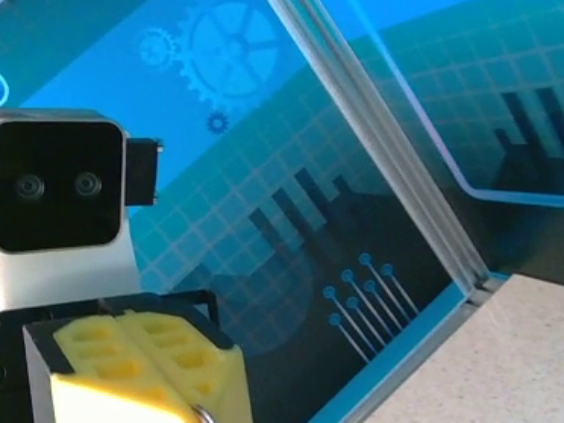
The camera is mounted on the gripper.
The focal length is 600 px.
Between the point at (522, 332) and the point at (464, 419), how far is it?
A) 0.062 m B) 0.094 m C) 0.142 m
C)
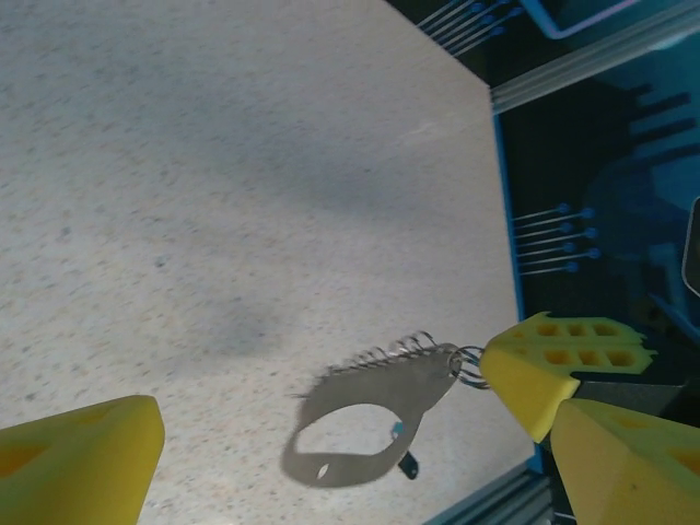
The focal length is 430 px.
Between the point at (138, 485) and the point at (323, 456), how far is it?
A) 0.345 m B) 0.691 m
A)
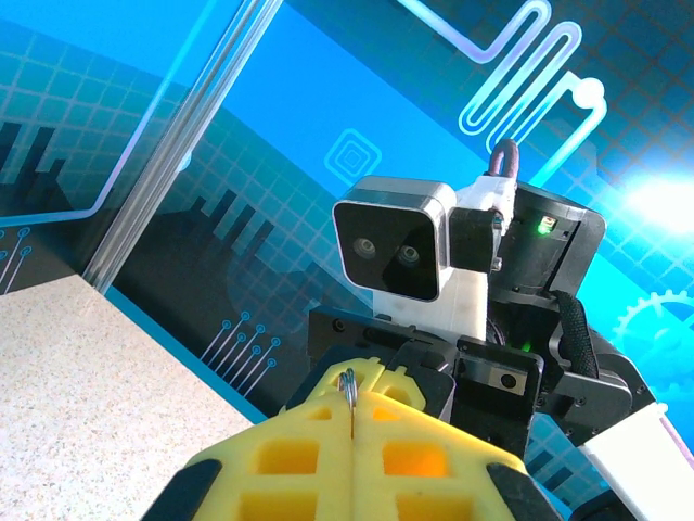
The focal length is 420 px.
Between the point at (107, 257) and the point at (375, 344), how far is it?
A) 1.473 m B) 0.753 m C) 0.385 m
B)
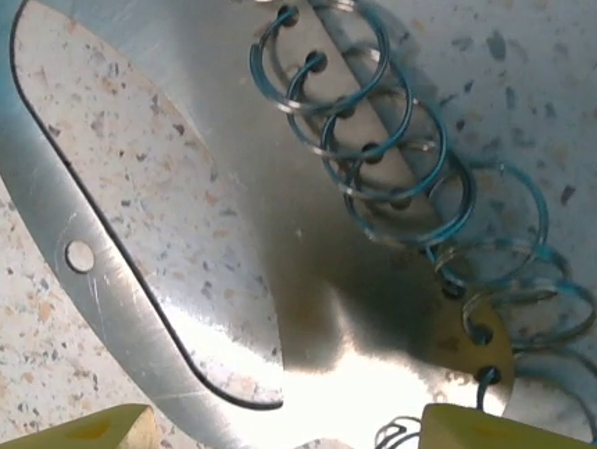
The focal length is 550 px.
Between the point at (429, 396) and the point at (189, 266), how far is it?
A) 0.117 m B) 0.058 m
B)
